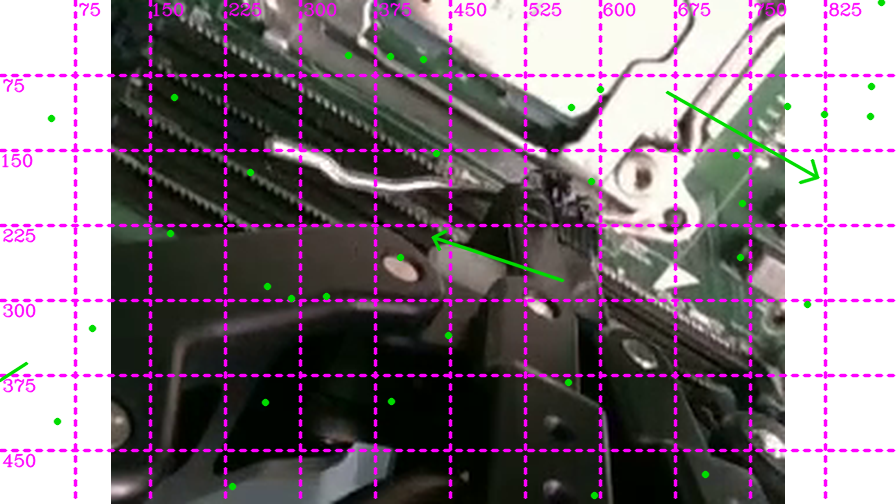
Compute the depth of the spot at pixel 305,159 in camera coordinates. 17.2 centimetres
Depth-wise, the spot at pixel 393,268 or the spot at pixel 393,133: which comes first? the spot at pixel 393,268
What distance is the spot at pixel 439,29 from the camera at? 15.5 centimetres
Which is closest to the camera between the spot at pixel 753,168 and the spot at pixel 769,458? the spot at pixel 769,458
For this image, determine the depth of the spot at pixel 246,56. 16.5 centimetres
